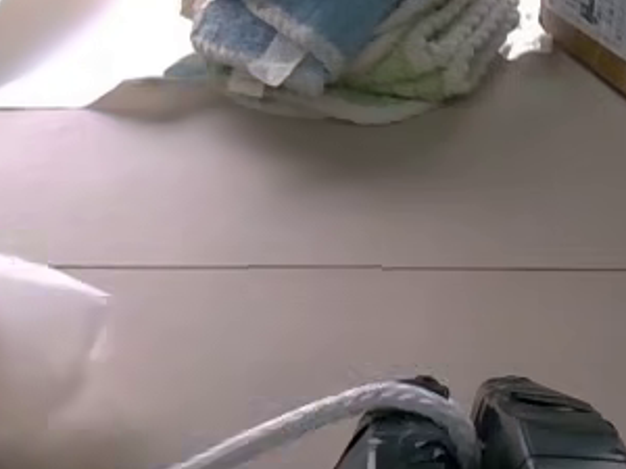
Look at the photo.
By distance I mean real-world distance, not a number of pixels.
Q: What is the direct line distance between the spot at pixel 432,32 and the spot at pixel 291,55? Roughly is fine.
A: around 7 cm
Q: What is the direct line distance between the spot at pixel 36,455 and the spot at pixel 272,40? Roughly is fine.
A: around 21 cm
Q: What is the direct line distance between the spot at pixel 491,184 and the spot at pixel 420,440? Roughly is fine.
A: around 25 cm
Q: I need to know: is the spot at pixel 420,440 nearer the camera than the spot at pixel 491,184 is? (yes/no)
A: yes
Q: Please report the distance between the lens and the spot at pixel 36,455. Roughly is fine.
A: around 22 cm
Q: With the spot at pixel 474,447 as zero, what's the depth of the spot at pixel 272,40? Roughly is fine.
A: around 29 cm
